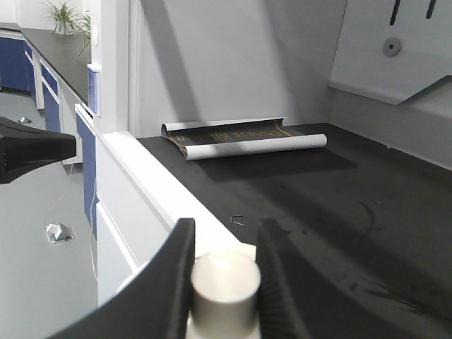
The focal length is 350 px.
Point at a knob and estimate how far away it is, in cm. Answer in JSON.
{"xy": [226, 286], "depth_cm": 10.6}
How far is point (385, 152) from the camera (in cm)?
102.4
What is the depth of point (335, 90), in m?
1.208
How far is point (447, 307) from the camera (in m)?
0.453
